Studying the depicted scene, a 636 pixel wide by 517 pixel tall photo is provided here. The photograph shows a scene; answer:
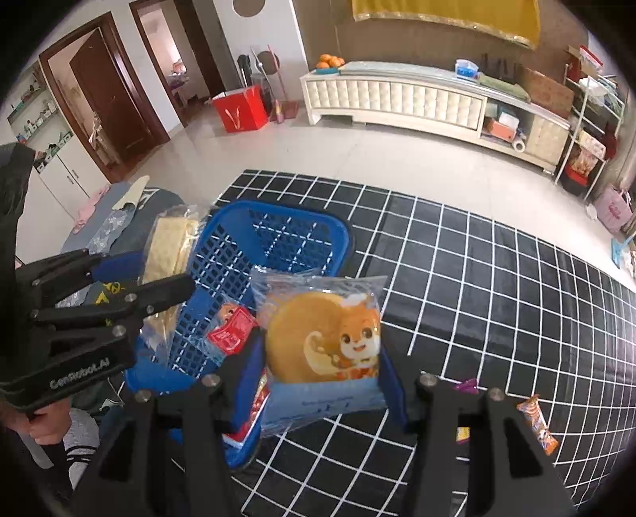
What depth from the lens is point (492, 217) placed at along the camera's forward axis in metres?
0.885

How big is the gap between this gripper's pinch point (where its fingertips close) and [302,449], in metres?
0.209

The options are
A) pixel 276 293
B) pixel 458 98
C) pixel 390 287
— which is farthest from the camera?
pixel 458 98

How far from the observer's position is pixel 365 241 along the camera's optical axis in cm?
37.8

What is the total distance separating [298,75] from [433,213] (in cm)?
186.9

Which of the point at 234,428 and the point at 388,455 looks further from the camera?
the point at 388,455

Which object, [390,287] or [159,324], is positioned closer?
[159,324]

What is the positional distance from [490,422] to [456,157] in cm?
146.4

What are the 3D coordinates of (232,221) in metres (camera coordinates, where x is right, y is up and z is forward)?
(-0.110, 0.063, 0.293)

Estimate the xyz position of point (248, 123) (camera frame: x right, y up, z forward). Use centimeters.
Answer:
(-55.8, 116.0, 160.8)

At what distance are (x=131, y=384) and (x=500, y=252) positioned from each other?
1.775ft

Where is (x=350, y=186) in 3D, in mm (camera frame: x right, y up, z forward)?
(61, 164, 452)

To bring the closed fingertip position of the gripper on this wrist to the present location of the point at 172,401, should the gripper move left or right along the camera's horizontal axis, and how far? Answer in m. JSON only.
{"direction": "left", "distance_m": 0.052}

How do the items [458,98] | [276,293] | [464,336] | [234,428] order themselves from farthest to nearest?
[458,98], [464,336], [276,293], [234,428]

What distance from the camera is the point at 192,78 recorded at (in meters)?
2.504

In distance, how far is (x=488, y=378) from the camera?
0.775ft

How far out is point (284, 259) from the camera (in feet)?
1.201

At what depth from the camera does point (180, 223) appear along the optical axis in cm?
14.0

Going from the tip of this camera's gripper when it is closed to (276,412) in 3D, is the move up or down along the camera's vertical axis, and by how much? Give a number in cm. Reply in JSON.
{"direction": "down", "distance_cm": 2.9}

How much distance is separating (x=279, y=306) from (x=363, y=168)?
120.4cm

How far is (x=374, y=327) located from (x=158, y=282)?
0.386ft

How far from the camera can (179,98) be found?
2904 mm

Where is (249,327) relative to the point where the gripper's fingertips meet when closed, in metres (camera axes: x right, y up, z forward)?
(-0.081, -0.028, 0.136)

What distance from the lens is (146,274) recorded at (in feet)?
0.466

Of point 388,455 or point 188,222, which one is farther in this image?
point 388,455

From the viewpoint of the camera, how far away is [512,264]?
1.008ft

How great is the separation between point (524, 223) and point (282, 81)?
1985 mm
